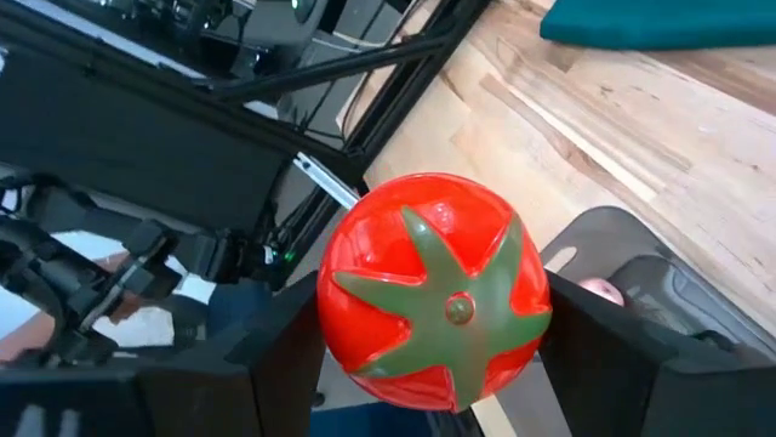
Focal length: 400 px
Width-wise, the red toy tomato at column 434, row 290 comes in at 5 centimeters.
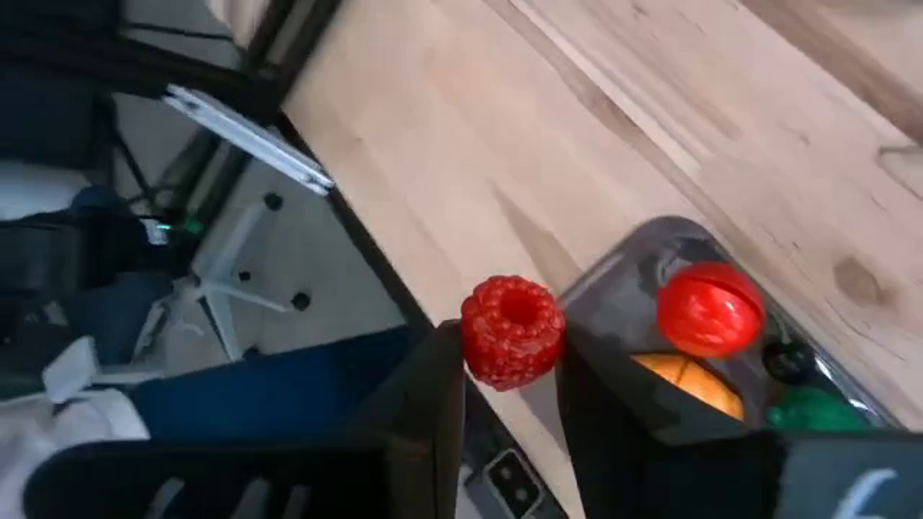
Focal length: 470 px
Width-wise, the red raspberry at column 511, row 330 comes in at 2 centimeters.
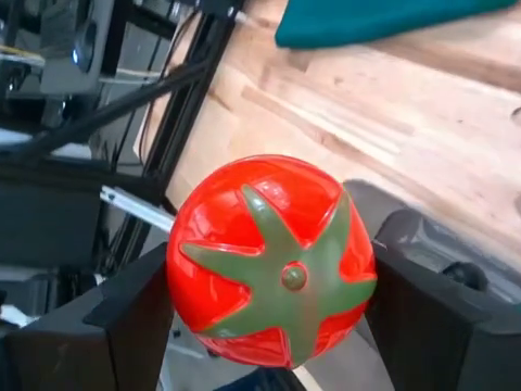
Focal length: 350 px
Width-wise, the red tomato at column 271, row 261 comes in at 5 centimeters.
